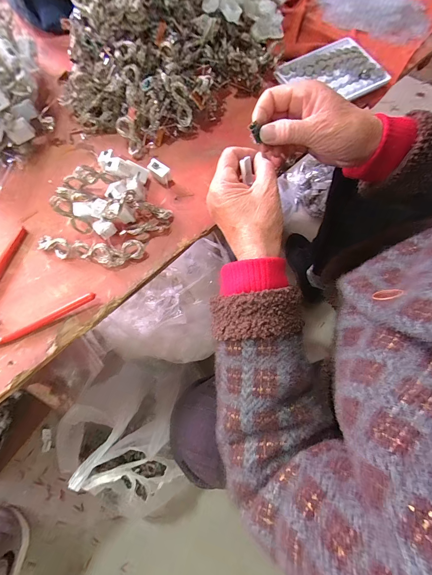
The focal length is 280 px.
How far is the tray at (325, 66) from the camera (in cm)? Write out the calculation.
Edge pixels: (279, 83), (363, 48)
Actual size ≈ 12.3 cm
Size in pixels = √((363 - 279)² + (83 - 48)²) = 91 px
Distance from the camera = focal length · actual size / size in pixels = 280 · 12.3 / 91 = 37.8 cm
